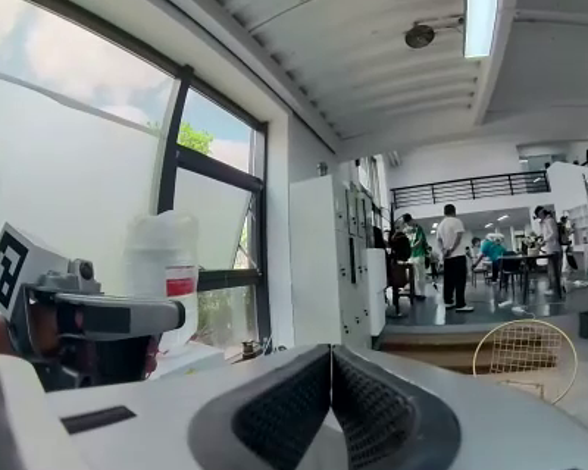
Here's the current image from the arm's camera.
<question>Let me check the distance from pixel (x=163, y=99) to pixel (x=302, y=257). Give it in metres. Answer in JSON.</question>
<answer>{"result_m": 1.56}</answer>
<question>Report the point-to-point distance between pixel (x=325, y=320) and pixel (x=190, y=165). Give it in metres. Answer in JSON.</question>
<answer>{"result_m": 1.50}</answer>
<question>What is the depth separation between pixel (x=163, y=99) and pixel (x=385, y=88), the farther of the two, in metres? Answer in JSON.</question>
<answer>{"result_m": 0.59}</answer>
